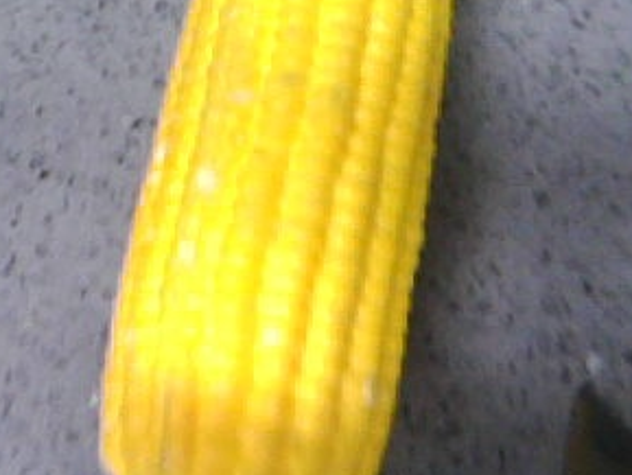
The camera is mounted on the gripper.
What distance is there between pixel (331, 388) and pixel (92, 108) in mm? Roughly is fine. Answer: Roughly 89 millimetres
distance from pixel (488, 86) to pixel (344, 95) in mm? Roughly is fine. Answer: Roughly 56 millimetres
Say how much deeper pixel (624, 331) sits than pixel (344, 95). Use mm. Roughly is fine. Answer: Roughly 36 millimetres
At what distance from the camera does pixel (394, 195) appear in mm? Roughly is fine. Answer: Roughly 188 millimetres
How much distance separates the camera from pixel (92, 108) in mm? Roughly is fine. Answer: Roughly 229 millimetres
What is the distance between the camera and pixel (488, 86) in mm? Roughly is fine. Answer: Roughly 231 millimetres
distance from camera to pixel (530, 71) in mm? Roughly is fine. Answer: Roughly 231 millimetres
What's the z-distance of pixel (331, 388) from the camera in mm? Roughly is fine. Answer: Roughly 178 millimetres
